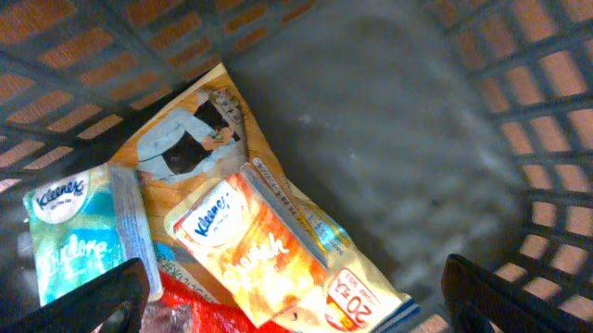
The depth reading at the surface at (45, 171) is nineteen centimetres.
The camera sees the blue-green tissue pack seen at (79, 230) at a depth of fifteen centimetres.
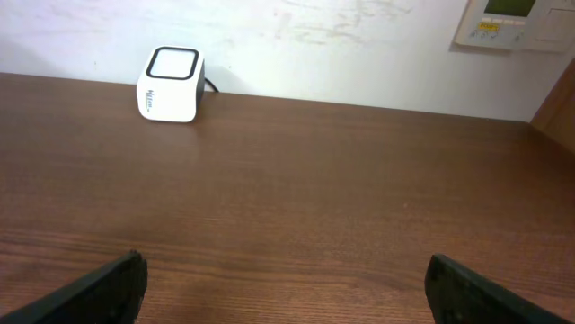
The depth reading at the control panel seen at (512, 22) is fifty-four centimetres.
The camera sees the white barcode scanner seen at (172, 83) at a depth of forty-five centimetres.
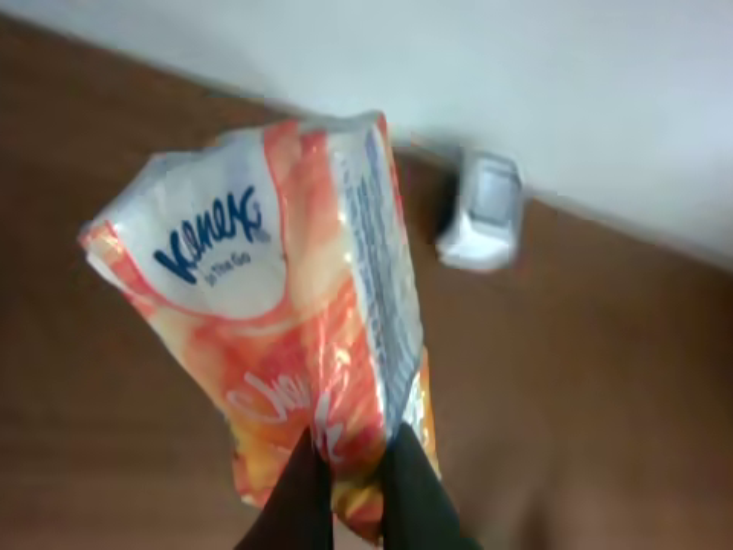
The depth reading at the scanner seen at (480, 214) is sixty-one centimetres.
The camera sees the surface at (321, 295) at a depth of nine centimetres.
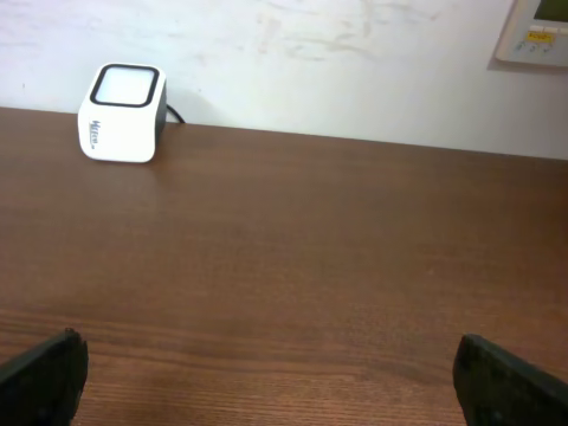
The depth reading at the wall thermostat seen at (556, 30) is fifty-five centimetres.
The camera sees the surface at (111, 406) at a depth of twenty-two centimetres.
